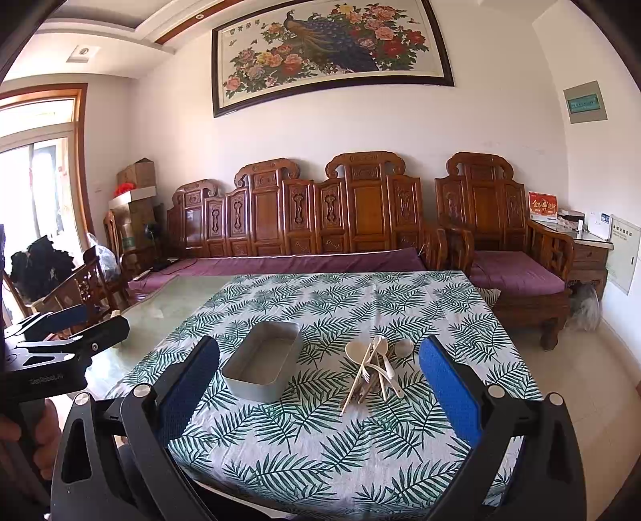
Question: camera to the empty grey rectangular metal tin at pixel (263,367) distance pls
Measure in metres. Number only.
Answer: 0.510

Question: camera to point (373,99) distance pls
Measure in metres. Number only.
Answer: 1.308

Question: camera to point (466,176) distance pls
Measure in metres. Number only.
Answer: 1.294

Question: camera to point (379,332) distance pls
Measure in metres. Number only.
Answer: 0.589

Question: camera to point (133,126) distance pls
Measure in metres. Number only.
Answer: 1.716

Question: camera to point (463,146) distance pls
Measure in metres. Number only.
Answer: 1.268

